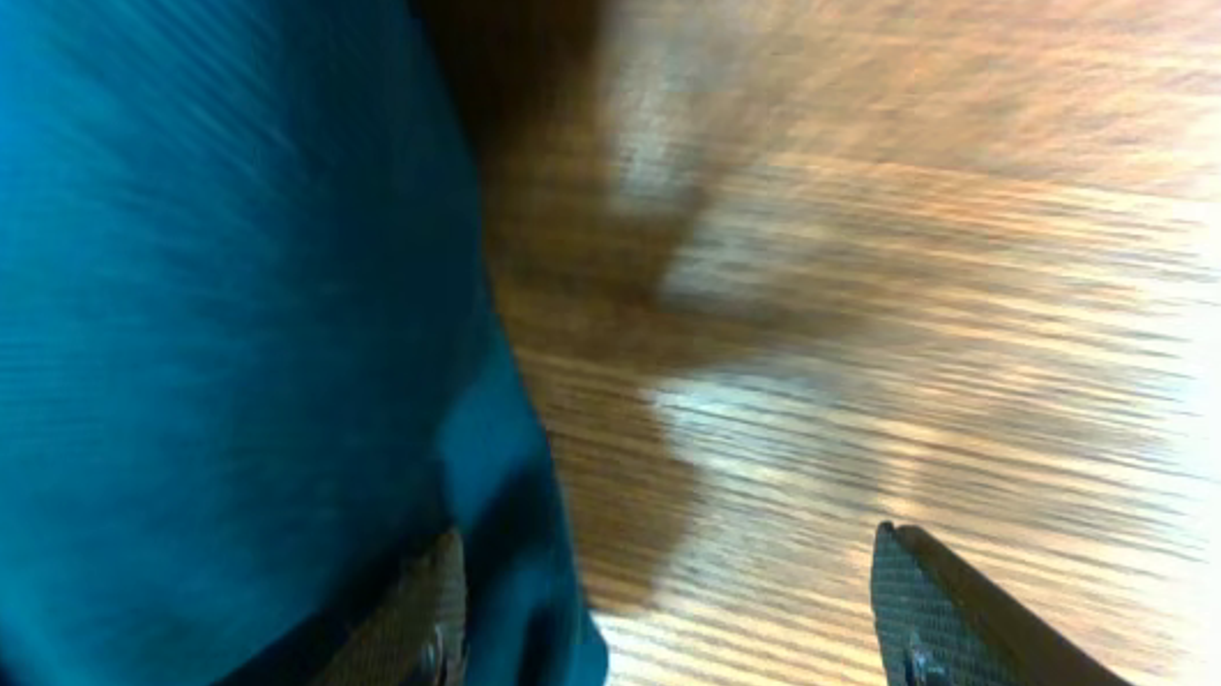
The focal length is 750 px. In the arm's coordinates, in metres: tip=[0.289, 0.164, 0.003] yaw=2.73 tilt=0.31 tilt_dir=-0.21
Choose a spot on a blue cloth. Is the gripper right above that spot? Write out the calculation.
Blue cloth: at (245, 413)
Going straight down, the gripper lands at: (714, 485)
Offset right in the image ≈ -0.037 m
Offset up in the image ≈ 0.031 m
Image right, in the arm's axes = (cos(yaw), sin(yaw)) = (cos(2.73), sin(2.73)) = (-0.916, 0.400)
Image up, in the arm's axes = (-sin(yaw), cos(yaw)) = (-0.400, -0.916)
Move = offset right × image right + offset up × image up = -0.037 × (-0.916, 0.400) + 0.031 × (-0.400, -0.916) = (0.021, -0.043) m
Target = tip + move = (0.289, 0.164) + (0.021, -0.043) = (0.310, 0.121) m
Distance to move = √(0.021² + (-0.043)²) = 0.048 m
Lined up (within 0.02 m)? 0.048 ≥ 0.02, so no
